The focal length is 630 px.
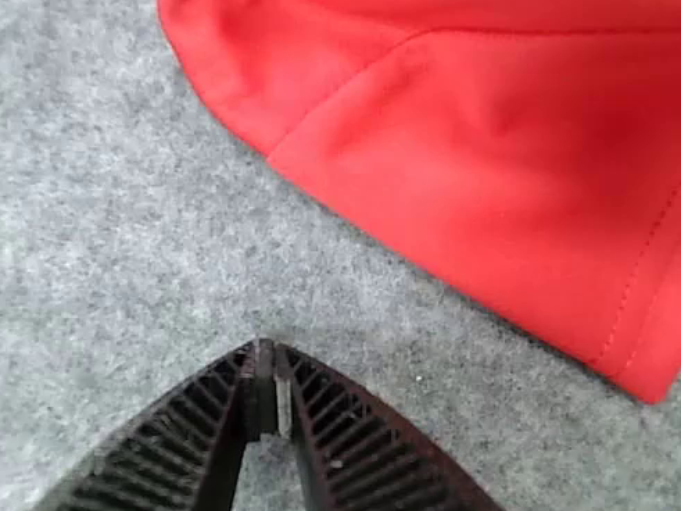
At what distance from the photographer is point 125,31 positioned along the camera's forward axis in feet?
0.44

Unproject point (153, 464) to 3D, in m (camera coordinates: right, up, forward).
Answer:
(-0.027, -0.030, 0.090)

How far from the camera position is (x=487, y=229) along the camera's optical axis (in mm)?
132

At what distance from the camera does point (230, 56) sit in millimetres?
129

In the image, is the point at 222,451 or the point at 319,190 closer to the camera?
the point at 222,451

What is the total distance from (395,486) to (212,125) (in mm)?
84

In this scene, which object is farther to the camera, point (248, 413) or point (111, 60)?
point (111, 60)

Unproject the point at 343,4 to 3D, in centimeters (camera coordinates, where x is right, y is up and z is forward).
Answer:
(0.1, 5.2, 13.1)

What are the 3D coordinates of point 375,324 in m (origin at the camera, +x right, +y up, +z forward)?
(0.007, -0.015, 0.134)

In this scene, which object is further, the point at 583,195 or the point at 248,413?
the point at 583,195

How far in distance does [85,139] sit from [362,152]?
59 mm

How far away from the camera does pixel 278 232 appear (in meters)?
0.13

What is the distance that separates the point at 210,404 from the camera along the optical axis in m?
0.10

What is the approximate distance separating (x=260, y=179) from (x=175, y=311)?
33 mm

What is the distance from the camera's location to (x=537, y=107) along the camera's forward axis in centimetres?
13.6

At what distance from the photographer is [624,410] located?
138 mm

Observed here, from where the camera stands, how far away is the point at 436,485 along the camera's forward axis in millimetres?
88

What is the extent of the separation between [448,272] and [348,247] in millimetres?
21

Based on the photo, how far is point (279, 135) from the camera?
130mm

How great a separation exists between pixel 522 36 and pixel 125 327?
10.2 cm
